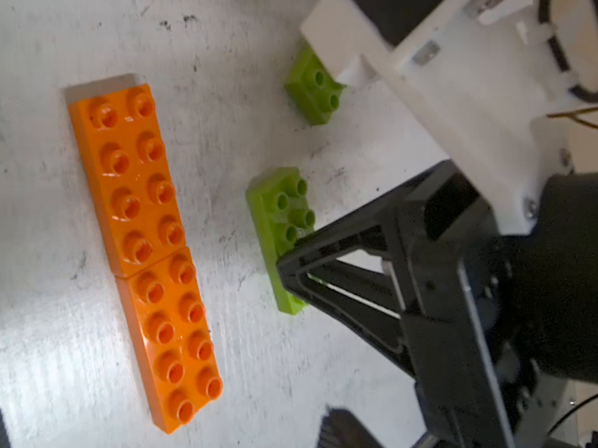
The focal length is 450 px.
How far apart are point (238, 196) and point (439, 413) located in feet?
0.353

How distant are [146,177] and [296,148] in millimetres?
104

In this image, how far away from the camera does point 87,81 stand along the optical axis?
150 mm

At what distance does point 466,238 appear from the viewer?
0.523ft

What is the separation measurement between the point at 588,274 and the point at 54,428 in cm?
17.2

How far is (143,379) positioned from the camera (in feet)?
0.584

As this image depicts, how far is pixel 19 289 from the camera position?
136 millimetres

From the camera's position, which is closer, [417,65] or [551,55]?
[417,65]

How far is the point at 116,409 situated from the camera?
17.1 cm

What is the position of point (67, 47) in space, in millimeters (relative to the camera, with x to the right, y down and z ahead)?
(-81, -59, 142)

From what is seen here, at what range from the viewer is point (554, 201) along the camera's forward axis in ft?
0.564

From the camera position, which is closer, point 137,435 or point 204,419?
point 137,435

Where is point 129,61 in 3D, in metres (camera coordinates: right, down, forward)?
(-0.065, -0.060, 0.164)

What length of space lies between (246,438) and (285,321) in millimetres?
56

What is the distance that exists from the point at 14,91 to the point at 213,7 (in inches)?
3.99

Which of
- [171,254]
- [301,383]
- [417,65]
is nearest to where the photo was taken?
[417,65]

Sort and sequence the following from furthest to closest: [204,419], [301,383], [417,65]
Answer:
[301,383]
[204,419]
[417,65]

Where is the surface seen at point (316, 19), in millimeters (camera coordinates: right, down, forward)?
(6, -71, 170)

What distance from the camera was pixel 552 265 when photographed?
16.4 centimetres

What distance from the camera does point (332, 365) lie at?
286mm

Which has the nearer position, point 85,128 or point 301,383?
point 85,128

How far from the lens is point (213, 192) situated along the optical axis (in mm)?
204

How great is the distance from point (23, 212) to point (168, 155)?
0.214 ft
